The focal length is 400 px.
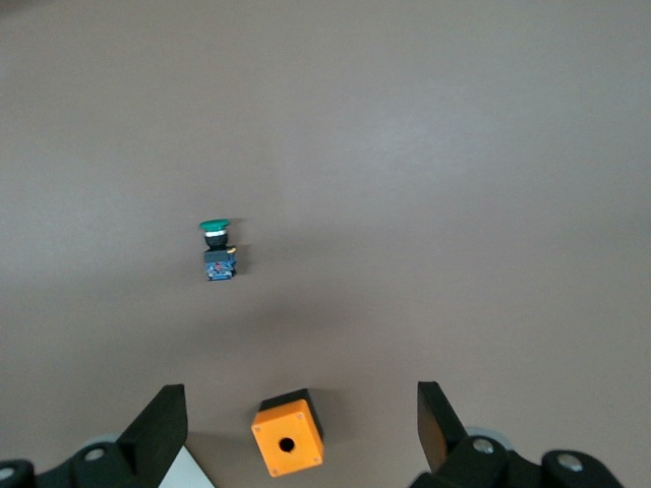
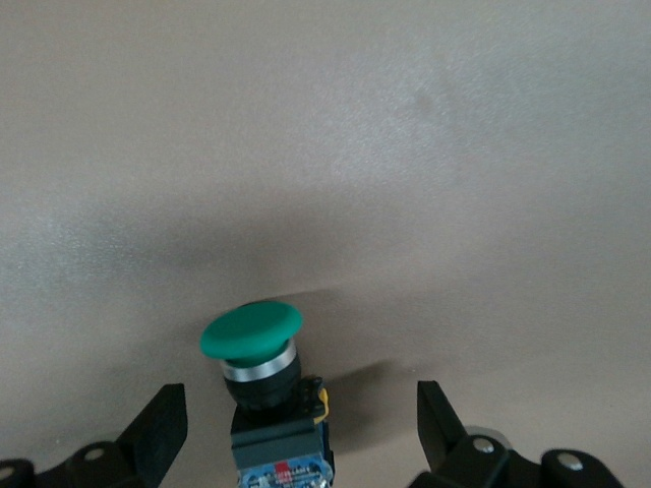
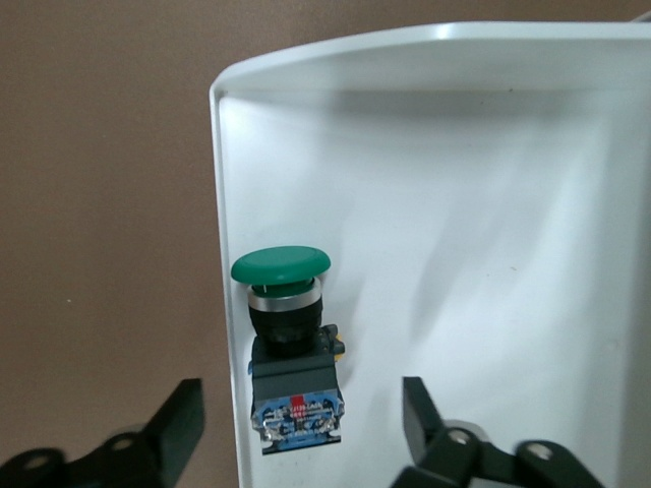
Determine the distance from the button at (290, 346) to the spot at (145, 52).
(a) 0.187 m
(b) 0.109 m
a
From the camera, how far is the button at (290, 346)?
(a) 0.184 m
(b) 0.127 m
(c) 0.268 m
a
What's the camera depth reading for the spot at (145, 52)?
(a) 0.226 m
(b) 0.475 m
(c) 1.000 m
a
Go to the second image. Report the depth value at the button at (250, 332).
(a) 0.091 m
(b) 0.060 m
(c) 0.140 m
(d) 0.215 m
c
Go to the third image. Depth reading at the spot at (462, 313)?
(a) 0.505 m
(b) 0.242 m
b
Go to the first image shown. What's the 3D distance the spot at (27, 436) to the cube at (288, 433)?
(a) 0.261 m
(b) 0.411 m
b
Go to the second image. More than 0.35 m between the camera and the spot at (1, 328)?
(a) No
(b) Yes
a
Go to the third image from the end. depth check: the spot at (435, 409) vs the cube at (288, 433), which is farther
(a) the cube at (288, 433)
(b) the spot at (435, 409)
a
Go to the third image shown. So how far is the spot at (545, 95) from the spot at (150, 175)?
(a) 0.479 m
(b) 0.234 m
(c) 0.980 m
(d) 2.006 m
b
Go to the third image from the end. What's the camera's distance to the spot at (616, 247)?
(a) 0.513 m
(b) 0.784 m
a
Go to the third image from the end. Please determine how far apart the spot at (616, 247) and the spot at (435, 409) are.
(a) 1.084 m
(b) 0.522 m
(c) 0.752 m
b
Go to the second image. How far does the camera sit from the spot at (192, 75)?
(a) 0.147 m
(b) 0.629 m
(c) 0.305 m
a
